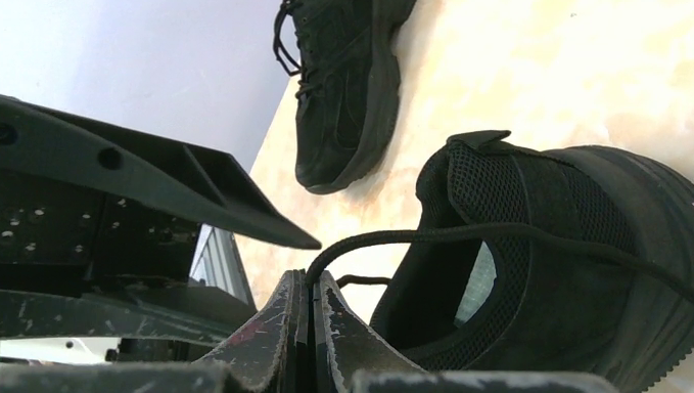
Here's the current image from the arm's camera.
<question>Give me the range from the camera to point (418,46). Round it.</question>
<answer>42 centimeters</answer>
<question>Point (340,281) or point (493,298), farther from camera?</question>
<answer>point (340,281)</answer>
<question>Estimate depth: point (153,242). Round it.</question>
<answer>19 centimeters</answer>
